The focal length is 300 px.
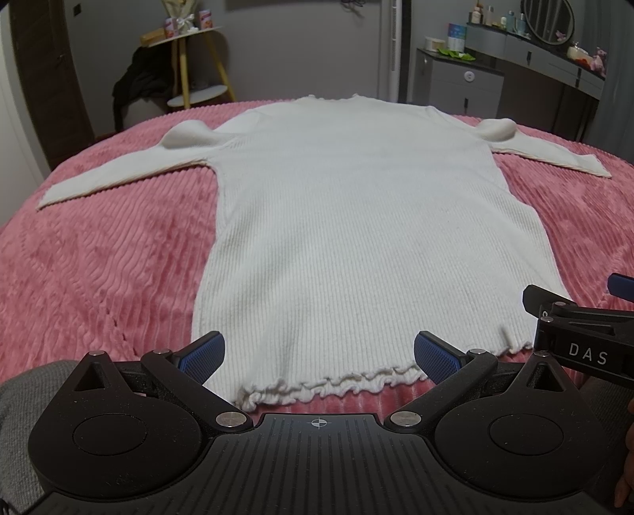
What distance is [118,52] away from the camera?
131.8 centimetres

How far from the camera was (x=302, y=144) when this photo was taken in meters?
0.433

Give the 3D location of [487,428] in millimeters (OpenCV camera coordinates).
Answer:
(39, 37, 53)

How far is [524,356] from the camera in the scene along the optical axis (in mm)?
201

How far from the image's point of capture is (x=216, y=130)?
1.676ft

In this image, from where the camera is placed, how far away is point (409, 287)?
255 mm

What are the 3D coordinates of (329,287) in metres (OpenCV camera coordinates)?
(0.008, 0.019, 0.260)

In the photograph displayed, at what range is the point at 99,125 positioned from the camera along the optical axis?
5.612ft

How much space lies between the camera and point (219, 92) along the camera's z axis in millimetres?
1445

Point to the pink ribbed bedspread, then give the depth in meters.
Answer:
[99,257], 0.304 meters

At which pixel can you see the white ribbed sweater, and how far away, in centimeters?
[357, 237], 29.9 centimeters

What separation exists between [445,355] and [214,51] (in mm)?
1923

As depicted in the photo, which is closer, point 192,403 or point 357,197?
point 192,403

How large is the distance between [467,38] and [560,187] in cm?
144.6

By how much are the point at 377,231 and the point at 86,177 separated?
566mm

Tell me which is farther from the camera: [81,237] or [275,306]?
[81,237]

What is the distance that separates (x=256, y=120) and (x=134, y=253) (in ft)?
1.112

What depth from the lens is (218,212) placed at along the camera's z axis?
13.38 inches
